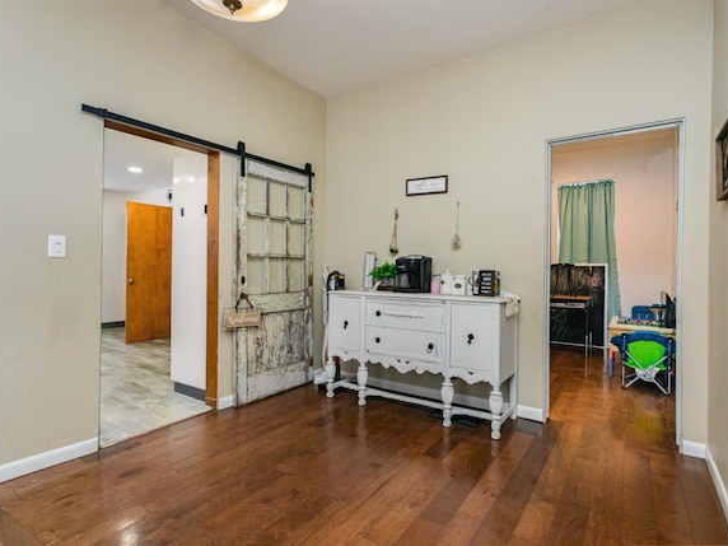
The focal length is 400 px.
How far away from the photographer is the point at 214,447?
2536 millimetres

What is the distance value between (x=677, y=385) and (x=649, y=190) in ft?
13.1

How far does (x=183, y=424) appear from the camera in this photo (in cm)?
291

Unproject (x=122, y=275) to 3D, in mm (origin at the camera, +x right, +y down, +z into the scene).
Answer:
(-4529, 48, 7559)

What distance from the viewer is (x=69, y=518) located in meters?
1.81

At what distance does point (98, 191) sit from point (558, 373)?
4542mm

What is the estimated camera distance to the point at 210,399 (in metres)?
3.23

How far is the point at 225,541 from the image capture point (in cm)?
166

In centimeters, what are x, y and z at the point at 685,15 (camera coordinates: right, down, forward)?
(202, -161, 248)

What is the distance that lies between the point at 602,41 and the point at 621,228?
12.3 feet

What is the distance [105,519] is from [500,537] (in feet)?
5.71

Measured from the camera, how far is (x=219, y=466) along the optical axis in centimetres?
229

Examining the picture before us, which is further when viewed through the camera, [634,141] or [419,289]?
[634,141]

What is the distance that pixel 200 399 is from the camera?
11.2 feet

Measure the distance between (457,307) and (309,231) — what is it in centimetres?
176

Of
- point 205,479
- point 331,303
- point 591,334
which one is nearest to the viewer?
point 205,479

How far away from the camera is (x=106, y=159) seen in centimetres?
527

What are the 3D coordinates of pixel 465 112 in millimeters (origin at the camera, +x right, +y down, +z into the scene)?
(846, -1340, 3325)

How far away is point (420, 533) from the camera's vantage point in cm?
171

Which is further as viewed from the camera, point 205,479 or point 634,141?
point 634,141

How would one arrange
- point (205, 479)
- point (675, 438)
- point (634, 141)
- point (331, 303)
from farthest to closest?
point (634, 141), point (331, 303), point (675, 438), point (205, 479)

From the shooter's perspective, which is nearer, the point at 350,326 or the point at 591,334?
the point at 350,326

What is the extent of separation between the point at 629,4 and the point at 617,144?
251cm
